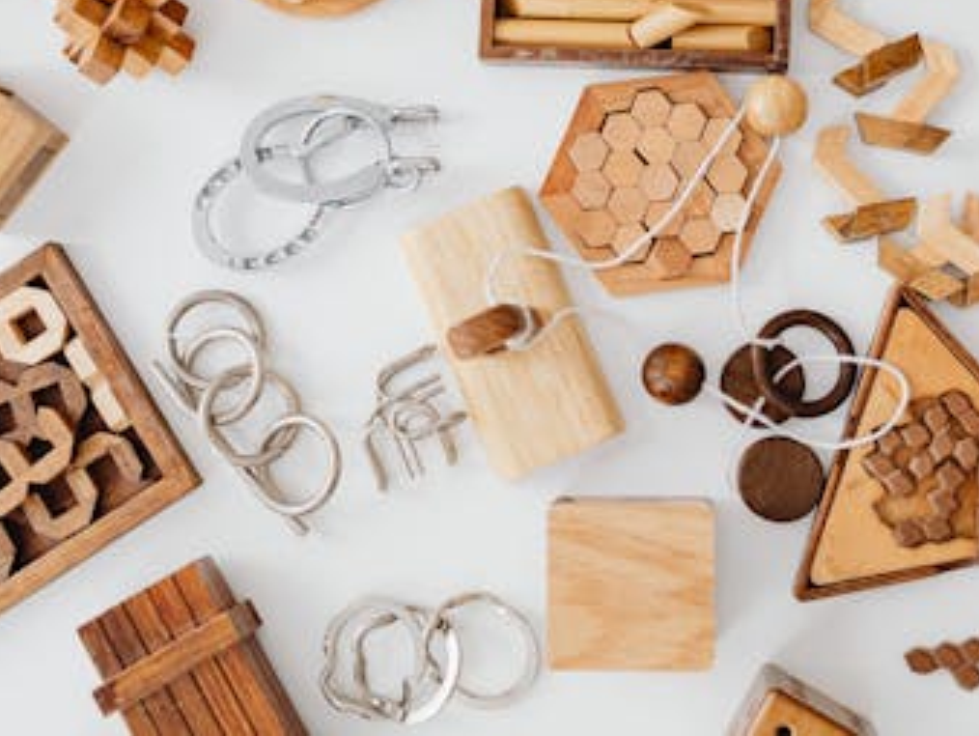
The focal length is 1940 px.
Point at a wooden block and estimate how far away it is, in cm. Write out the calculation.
Position in the image: (514, 381)
Opposite edges: (459, 210), (563, 456)
Size in pixels = sqrt((563 - 459)**2 + (456 - 210)**2) = 267 px
True size ~ 11.7 cm
Distance from the camera = focal length * true size / size in pixels = 1940 * 11.7 / 267 = 85.0 cm
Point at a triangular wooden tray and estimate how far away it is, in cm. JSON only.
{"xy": [855, 494], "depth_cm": 85.2}
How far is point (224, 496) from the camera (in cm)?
88.1
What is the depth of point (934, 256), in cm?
86.0
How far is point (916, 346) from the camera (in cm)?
85.3
